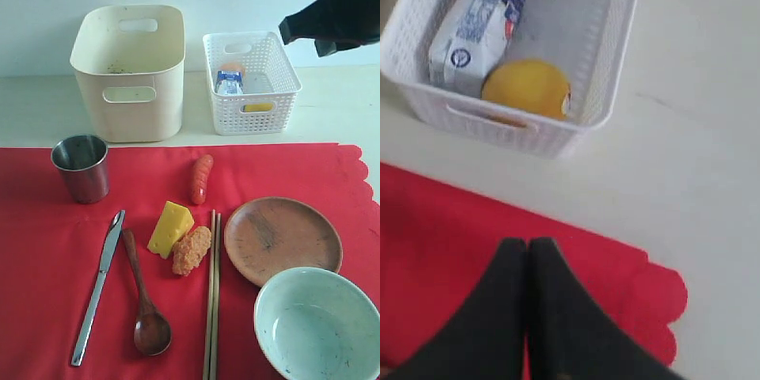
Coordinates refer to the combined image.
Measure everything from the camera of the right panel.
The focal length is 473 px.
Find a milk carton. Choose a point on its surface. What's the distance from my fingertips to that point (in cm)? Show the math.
Where the fingertips would meet: pixel (530, 274), depth ≈ 12.0 cm
Milk carton: pixel (476, 20), depth ≈ 33.9 cm
Forward = object depth - fingertip depth = 33.9 - 12.0 = 21.9 cm
Right of the fingertips ≈ -3.6 cm
Down from the fingertips ≈ -12.0 cm
Total distance = √(forward² + right² + down²) = √(21.9² + (-3.6)² + (-12.0)²) = 25.2 cm
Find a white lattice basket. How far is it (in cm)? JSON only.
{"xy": [508, 126], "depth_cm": 31.4}
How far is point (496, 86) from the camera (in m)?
0.327
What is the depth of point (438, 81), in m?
0.353
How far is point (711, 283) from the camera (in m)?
0.341
